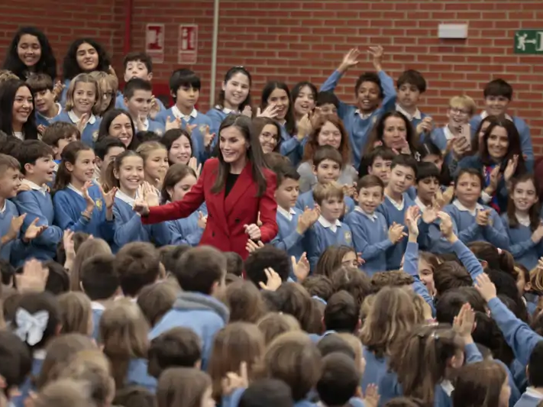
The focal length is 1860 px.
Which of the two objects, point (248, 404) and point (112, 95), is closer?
point (248, 404)

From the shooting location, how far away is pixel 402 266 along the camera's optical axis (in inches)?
491

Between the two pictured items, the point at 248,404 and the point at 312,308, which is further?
the point at 312,308

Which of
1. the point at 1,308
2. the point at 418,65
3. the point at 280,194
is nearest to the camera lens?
the point at 1,308

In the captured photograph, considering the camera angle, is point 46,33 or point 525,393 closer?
point 525,393

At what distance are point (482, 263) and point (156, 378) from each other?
5511mm

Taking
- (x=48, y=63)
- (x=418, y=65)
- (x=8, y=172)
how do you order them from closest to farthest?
(x=8, y=172)
(x=48, y=63)
(x=418, y=65)

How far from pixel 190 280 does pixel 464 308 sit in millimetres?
1207

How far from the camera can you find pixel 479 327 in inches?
330

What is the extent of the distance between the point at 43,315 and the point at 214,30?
13.0m

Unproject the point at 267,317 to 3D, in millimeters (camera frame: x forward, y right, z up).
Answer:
(7061, -14, -432)

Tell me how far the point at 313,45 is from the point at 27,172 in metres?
7.75

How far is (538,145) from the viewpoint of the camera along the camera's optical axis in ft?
57.4

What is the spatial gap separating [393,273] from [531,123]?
8.12 meters

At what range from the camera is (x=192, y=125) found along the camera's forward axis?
1494cm

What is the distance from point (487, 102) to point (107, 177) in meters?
5.49

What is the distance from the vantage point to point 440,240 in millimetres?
13985

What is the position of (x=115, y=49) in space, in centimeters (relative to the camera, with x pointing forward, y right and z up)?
(1975, -165, 164)

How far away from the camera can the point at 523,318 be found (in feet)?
32.8

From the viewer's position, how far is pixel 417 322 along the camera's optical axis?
800 centimetres

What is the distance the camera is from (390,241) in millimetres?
12905

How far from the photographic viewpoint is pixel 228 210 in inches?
423

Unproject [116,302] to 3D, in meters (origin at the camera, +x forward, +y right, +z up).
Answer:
(7.18, -0.60, -0.38)
